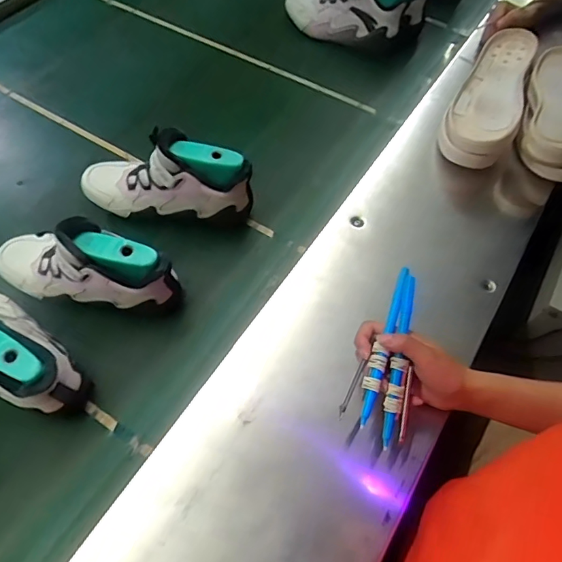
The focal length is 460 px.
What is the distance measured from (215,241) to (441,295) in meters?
0.305

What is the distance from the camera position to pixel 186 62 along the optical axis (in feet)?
2.724

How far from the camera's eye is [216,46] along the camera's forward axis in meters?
0.854

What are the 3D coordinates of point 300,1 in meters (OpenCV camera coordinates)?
(0.036, -0.517, 0.848)

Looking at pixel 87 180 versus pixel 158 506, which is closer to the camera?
pixel 158 506

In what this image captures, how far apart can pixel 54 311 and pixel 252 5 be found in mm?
703

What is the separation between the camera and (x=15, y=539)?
0.447 meters

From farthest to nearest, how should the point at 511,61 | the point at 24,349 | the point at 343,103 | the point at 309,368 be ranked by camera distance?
the point at 343,103
the point at 511,61
the point at 309,368
the point at 24,349

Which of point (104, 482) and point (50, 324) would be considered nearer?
point (104, 482)

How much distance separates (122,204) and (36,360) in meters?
0.251

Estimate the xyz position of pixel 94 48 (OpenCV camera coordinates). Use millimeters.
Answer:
(-329, -411, 812)

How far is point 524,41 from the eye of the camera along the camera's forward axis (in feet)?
2.282

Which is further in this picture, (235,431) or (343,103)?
(343,103)

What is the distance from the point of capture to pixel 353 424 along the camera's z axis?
47.8cm

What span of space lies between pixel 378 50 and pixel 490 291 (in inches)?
21.31

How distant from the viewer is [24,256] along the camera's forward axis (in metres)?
0.557

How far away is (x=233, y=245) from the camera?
0.633m

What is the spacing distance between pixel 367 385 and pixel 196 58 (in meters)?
0.679

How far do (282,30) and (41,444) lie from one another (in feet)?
2.643

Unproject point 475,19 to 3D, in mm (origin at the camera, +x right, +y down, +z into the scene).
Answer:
(498, -670, 1176)

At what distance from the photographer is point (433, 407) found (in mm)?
475

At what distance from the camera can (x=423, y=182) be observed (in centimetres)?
66.7

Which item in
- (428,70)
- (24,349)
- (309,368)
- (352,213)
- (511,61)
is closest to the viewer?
(24,349)
